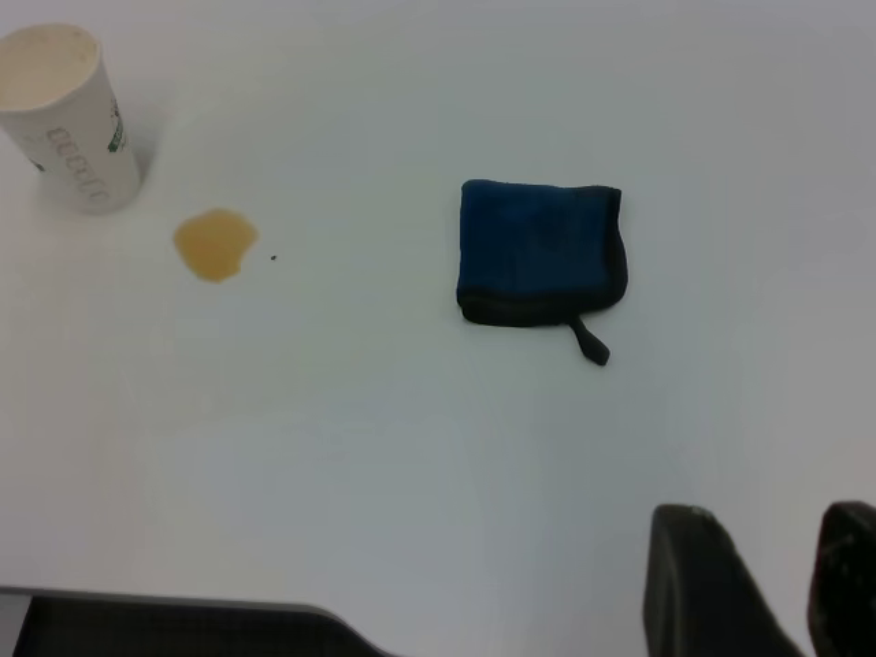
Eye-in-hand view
Q1. Which side of the image centre has room free of the tea stain @ <215, 242>, left or right?
A1. Right.

Q2. Panning which way, left or right, would bring the tea stain @ <215, 242> through the centre of the view before it exits?
A2. Left.

